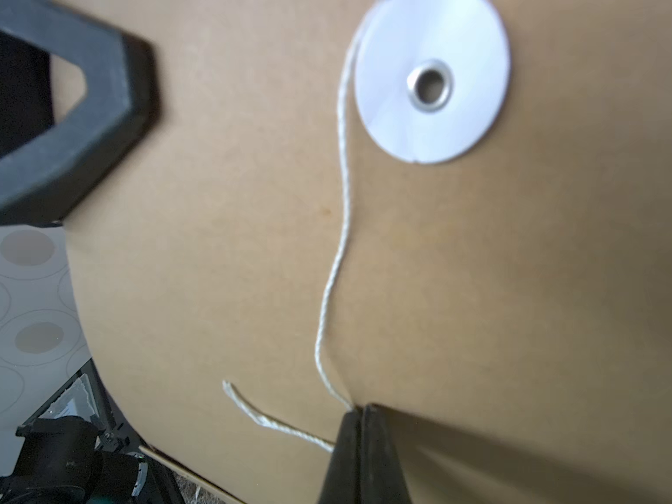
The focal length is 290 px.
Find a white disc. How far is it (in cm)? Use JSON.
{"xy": [427, 40], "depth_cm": 4.8}
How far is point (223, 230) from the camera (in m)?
0.079
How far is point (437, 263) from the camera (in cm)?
6.2
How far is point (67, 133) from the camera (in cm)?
7.3
